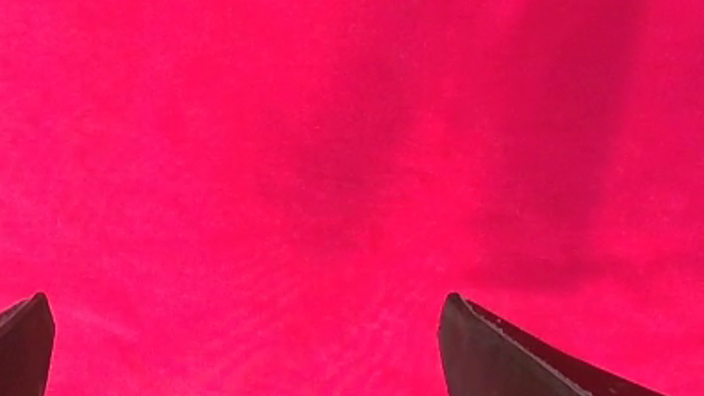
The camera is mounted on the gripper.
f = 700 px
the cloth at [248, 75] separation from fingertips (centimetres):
6.9
